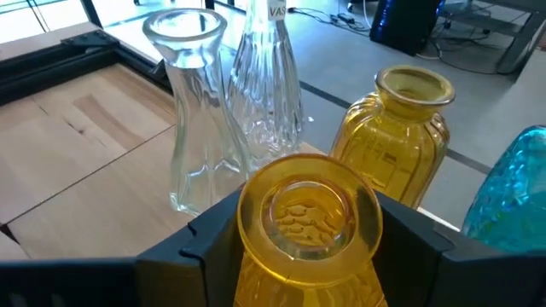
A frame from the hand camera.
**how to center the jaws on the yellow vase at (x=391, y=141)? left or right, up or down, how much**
4.6 centimeters right and 1.3 centimeters up in the end effector's frame.

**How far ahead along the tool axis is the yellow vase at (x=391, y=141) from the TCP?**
Estimated 3.5 centimeters.

